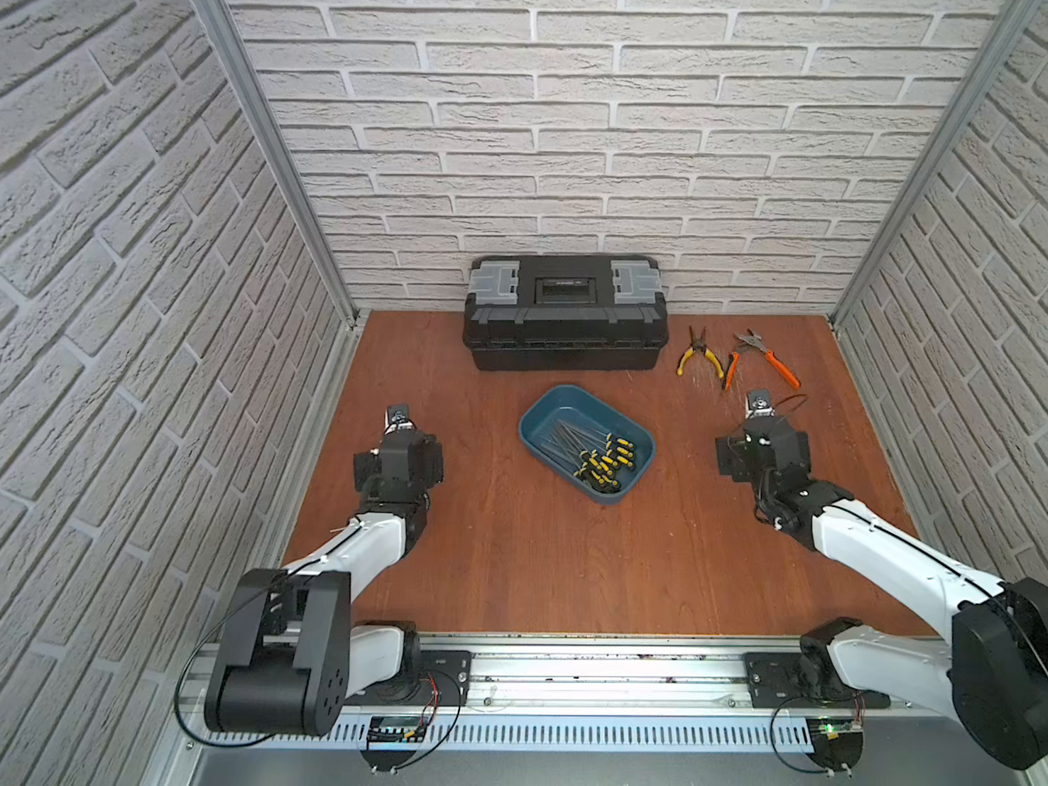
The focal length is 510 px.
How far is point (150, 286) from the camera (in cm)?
66.6
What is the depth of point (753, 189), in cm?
101.9
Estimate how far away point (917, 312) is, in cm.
100.3
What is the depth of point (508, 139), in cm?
94.4
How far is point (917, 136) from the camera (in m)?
0.931
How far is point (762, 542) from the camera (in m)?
0.892
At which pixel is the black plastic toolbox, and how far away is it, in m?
(522, 313), 0.994 m
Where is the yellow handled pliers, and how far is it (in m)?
(700, 344), 1.180 m
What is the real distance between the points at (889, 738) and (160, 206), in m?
1.225
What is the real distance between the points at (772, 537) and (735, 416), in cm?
25.1
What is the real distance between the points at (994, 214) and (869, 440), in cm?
45.0
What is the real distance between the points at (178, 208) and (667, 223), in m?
0.840
